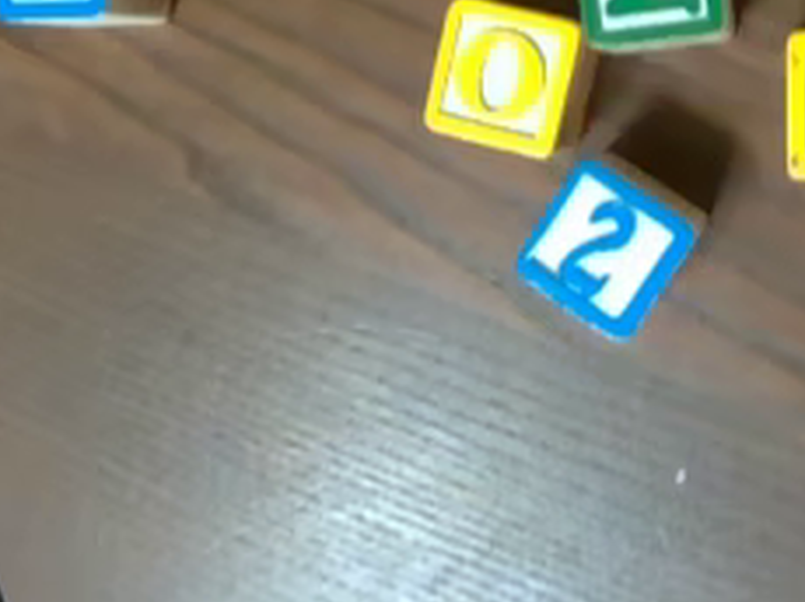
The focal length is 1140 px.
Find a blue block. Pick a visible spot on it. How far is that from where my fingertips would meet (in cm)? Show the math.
Where the fingertips would meet: at (532, 587), depth ~ 9.5 cm
Blue block: at (610, 243), depth ~ 24.1 cm
Forward = object depth - fingertip depth = 24.1 - 9.5 = 14.6 cm
Right of the fingertips ~ 1.6 cm
Down from the fingertips ~ -1.9 cm
Distance = sqrt(forward**2 + right**2 + down**2) = sqrt(14.6**2 + 1.6**2 + (-1.9)**2) = 14.8 cm
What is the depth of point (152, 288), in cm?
29.9
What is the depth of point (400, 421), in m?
0.286
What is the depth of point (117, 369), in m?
0.303
